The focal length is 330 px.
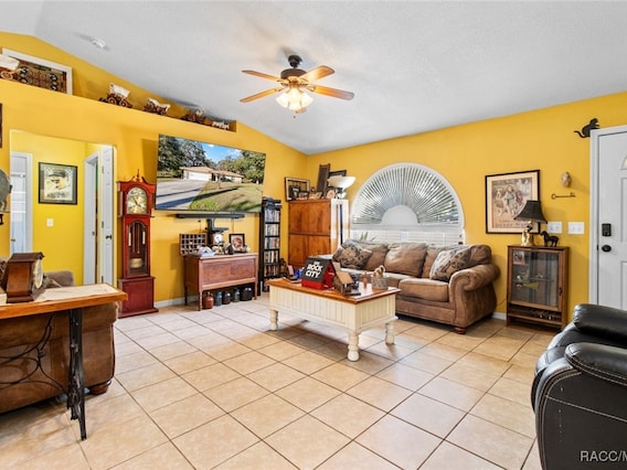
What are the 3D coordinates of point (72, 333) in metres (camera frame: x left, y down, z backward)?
(1.52, 0.62, -2.06)

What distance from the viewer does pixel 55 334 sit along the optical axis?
2.05 meters

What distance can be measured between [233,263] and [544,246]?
13.1ft

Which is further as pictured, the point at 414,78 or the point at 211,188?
the point at 211,188

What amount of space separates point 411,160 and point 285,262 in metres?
2.83

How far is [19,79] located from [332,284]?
412cm

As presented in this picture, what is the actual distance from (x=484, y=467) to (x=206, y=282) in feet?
12.5

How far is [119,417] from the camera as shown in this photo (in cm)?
202

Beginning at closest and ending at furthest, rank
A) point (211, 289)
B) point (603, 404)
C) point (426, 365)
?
1. point (603, 404)
2. point (426, 365)
3. point (211, 289)

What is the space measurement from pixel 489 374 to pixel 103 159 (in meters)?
5.26

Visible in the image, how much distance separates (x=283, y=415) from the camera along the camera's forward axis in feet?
6.79

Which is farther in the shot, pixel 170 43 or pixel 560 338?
pixel 170 43

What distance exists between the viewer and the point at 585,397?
46.4 inches

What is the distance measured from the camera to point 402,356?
2998 mm

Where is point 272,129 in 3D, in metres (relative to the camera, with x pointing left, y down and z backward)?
(0.70, -1.78, -5.54)

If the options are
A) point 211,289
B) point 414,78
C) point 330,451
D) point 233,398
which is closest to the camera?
point 330,451

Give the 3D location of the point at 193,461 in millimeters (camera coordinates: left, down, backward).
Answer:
(607, 1148, -1656)

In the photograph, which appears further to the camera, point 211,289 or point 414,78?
point 211,289

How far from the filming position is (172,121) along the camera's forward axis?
15.5 ft

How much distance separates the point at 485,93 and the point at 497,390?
301cm

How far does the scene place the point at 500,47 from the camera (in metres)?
2.87

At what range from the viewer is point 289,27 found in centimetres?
295

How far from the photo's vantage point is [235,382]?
2484 millimetres
